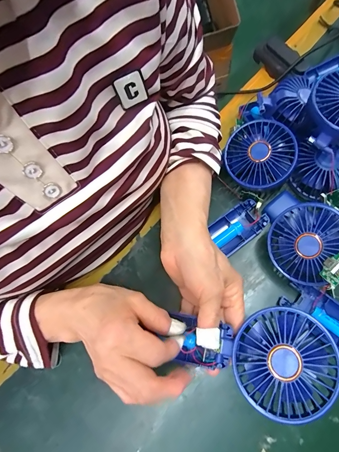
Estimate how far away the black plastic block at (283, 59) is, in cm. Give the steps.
Endpoints: (267, 39), (302, 72)
True span ≈ 7.2 cm
Apparent span = √((302 - 267)² + (72 - 39)²) = 48 px
Focal length ≈ 270 px
Distance from the camera = focal length · true span / apparent span = 270 · 7.2 / 48 = 40.5 cm
